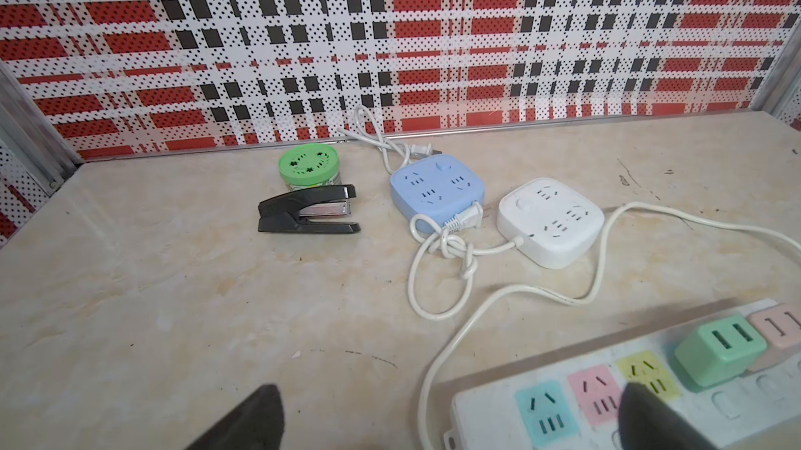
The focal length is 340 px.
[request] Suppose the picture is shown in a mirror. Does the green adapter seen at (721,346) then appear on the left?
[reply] Yes.
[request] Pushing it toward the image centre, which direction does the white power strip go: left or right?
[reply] Left.
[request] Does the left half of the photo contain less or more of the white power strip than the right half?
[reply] Less.
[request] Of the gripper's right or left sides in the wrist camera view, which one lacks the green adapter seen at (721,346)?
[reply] Left.
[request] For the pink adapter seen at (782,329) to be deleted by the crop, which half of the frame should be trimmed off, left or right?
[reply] Right.
